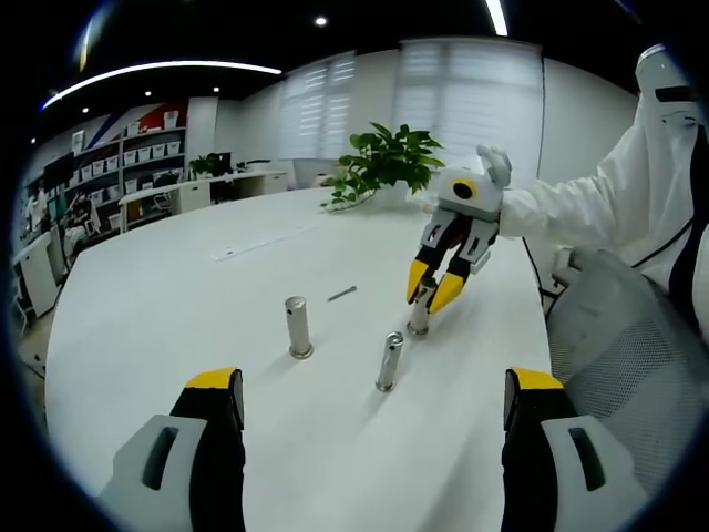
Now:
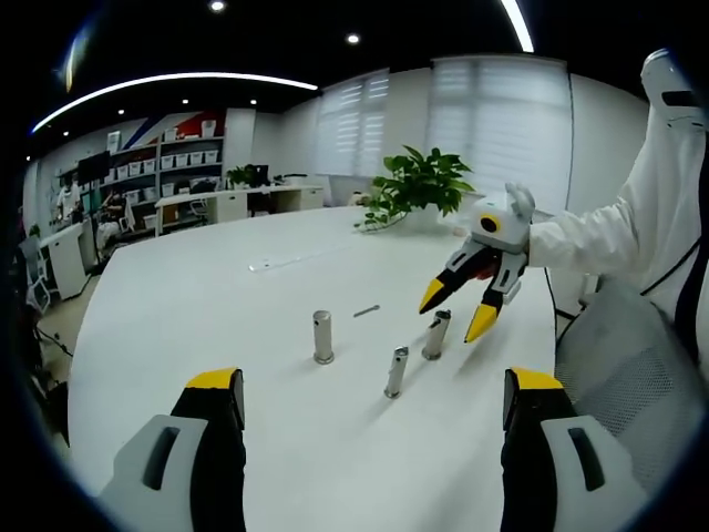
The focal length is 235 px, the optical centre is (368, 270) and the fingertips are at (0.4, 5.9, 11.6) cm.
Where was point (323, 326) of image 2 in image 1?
[297, 315]
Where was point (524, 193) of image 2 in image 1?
[501, 156]
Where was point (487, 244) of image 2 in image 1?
[460, 212]
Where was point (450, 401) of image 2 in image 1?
[441, 387]
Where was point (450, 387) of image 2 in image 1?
[440, 371]
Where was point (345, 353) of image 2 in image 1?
[324, 343]
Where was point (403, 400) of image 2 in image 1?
[397, 392]
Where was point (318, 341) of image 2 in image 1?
[293, 333]
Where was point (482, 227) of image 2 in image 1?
[455, 194]
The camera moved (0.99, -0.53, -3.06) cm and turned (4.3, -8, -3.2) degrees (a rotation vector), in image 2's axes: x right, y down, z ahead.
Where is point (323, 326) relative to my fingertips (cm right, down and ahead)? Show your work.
Same point in image 1: (297, 315)
Lens distortion: small
With the camera's turn undone = (297, 315) rotated by (-4.3, 8, 3.2) degrees = (328, 329)
Disparity in x = 328 - 323 = 5 px, too small to triangulate
Depth by eye: about 24.6 cm
Right of the camera: about -4.9 cm
Down from the camera: about 6.0 cm
Offset = (right, down, depth) - fingertips = (-4.9, 6.0, 24.6) - (0.4, 5.9, 11.6) = (-5.3, 0.1, 13.0) cm
Between the fingers? no
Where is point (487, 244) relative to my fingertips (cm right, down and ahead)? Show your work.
Same point in image 1: (460, 212)
Lens distortion: too large to triangulate
Depth by eye: about 28.3 cm
Right of the camera: about 15.9 cm
Down from the camera: about -3.5 cm
Offset = (right, down, depth) - fingertips = (15.9, -3.5, 28.3) - (0.4, 5.9, 11.6) = (15.5, -9.4, 16.7) cm
Between the fingers? no
